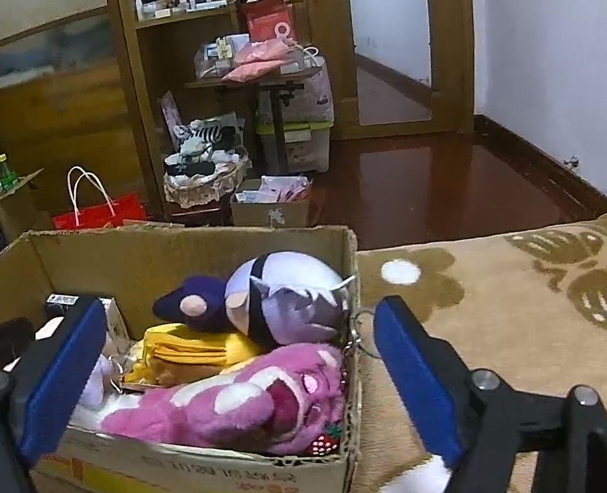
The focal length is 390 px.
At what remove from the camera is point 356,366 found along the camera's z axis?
144mm

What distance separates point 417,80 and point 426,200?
760 mm

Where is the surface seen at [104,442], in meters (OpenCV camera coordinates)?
(-0.069, 0.075, 0.118)

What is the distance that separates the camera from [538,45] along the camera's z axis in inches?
49.34

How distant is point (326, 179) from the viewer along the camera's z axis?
1.60m

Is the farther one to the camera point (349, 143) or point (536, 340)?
point (349, 143)

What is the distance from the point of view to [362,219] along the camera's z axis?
133.9cm

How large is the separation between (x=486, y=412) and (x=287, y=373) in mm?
104

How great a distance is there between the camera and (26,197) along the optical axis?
39.08 inches

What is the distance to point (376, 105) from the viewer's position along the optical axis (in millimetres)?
1857

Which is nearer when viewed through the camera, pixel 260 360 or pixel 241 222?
pixel 260 360

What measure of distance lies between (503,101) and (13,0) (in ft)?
6.98

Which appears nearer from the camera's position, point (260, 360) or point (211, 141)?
point (260, 360)

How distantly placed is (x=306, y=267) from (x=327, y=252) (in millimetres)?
36

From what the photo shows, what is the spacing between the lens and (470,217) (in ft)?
4.30

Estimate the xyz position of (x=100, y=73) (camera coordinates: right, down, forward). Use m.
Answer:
(-0.682, -0.584, 1.112)

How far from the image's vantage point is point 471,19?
5.239 feet

